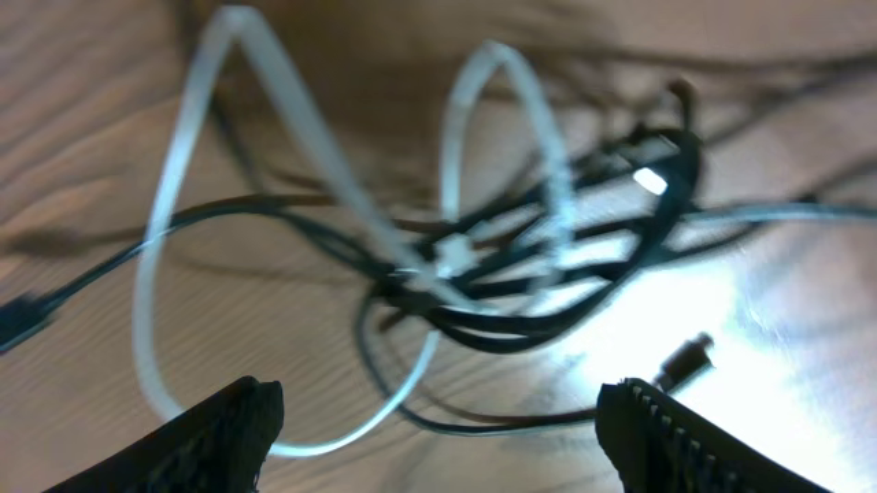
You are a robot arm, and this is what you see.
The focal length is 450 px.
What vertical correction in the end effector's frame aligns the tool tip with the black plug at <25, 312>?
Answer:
Down: 2.0 inches.
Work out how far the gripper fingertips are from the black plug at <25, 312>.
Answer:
Approx. 9.2 inches.
